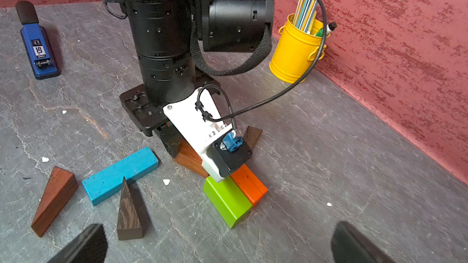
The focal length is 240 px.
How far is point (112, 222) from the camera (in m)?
0.275
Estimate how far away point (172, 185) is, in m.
0.321
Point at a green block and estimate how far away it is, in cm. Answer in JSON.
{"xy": [225, 194], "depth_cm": 29.6}
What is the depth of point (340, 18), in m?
0.560
